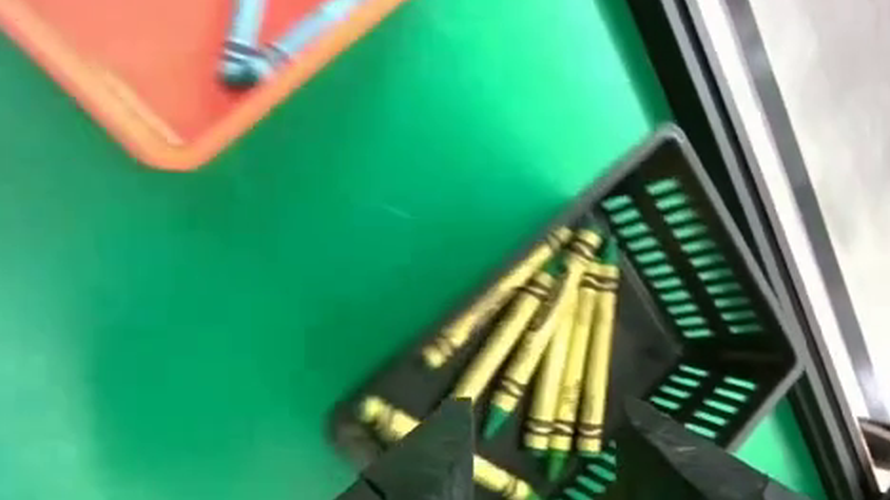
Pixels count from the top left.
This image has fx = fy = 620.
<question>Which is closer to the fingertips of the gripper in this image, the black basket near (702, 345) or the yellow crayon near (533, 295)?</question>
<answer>The yellow crayon</answer>
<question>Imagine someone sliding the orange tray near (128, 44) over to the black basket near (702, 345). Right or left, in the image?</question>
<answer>Right</answer>
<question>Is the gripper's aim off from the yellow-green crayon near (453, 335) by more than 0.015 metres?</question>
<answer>Yes</answer>
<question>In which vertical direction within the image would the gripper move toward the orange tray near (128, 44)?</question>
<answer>Up</answer>
